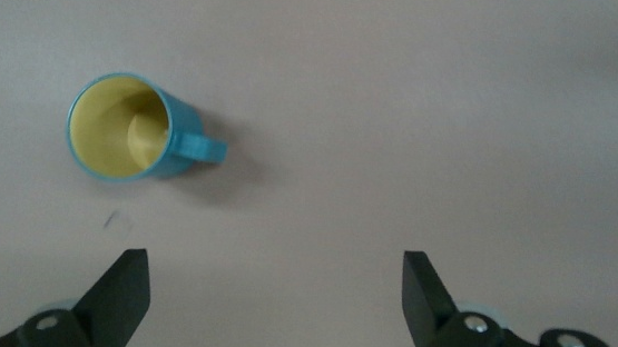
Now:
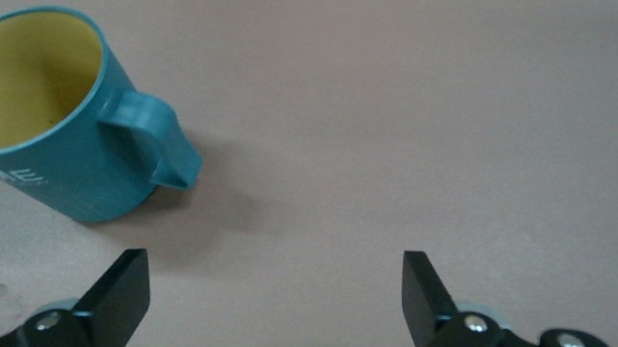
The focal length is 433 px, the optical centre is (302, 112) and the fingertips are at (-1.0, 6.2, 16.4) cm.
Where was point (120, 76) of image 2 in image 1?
[178, 117]
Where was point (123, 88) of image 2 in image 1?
[182, 128]
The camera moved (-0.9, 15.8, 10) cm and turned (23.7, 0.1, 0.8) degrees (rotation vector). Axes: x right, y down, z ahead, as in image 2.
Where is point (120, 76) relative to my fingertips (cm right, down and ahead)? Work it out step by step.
Match in image 1: (178, 117)
Lens distortion: small
Without the rotation = (178, 117) rotated by (-23.7, -0.1, -0.8) degrees = (166, 310)
Disparity in y = 310 - 76 = 234 px
Pixels from centre = 310 - 112 = 198 px
Depth = (focal length · move down - pixels from centre · move ahead) / disparity = (433 · 15.8 - 198 · 10) / 234 = (6841.4 - 1980) / 234 = 4861.4 / 234 = 20.8 cm
Right of the camera = (x - centre x) · depth / focal length = (120 - 302) · 20.8 / 433 = -8.7 cm
Down from the camera = (y - centre y) · depth / focal length = (76 - 112) · 20.8 / 433 = -1.7 cm
Offset = (right, down, depth) - fingertips = (-8.7, -1.7, 20.8) - (-1.0, 6.2, 16.4) = (-7.7, -7.9, 4.4) cm
Between the fingers? no
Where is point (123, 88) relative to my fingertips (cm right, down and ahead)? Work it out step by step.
Match in image 1: (182, 128)
Lens distortion: small
Without the rotation = (182, 128) rotated by (-23.7, -0.1, -0.8) degrees = (169, 324)
Disparity in y = 324 - 88 = 236 px
Pixels from centre = 324 - 112 = 212 px
Depth = (focal length · move down - pixels from centre · move ahead) / disparity = (433 · 15.8 - 212 · 10) / 236 = (6841.4 - 2120) / 236 = 4721.4 / 236 = 20.0 cm
Right of the camera = (x - centre x) · depth / focal length = (123 - 302) · 20.0 / 433 = -8.3 cm
Down from the camera = (y - centre y) · depth / focal length = (88 - 112) · 20.0 / 433 = -1.1 cm
Offset = (right, down, depth) - fingertips = (-8.3, -1.1, 20.0) - (-1.0, 6.2, 16.4) = (-7.3, -7.3, 3.6) cm
Between the fingers? no
